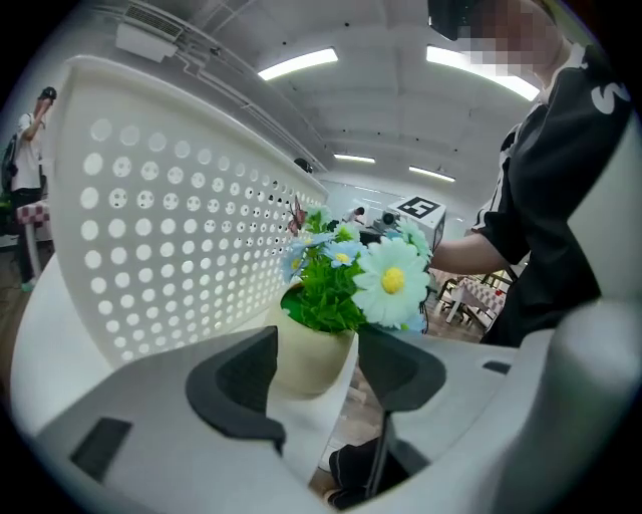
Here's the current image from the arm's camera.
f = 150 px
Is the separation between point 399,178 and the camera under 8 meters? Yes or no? yes
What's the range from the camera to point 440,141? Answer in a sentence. Point 440,141 lies at roughly 2.55 meters from the camera.
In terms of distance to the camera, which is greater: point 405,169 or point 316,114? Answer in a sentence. Comparing point 405,169 with point 316,114, the object at greater depth is point 405,169.
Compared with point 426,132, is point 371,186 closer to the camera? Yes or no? no
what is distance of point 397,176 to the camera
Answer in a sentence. Point 397,176 appears at a camera distance of 4.28 meters.
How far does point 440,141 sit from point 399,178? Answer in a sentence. A string stretched from point 399,178 to point 440,141 would measure 1.77 meters.
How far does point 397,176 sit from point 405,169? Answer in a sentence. The distance of point 405,169 from point 397,176 is about 0.36 meters.
